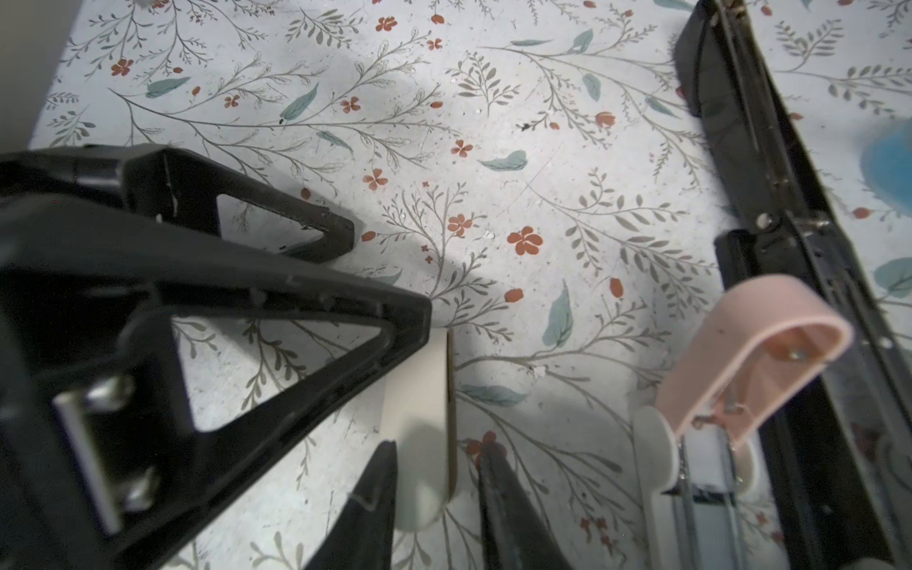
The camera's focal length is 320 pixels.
The straight-line distance between the gripper tips and the cream rounded block seen at (416,398) is 2.0 cm.
I can touch the small pink stapler with my fingertips by moving 9.8 cm to the right, 2.6 cm up and 1.0 cm forward.
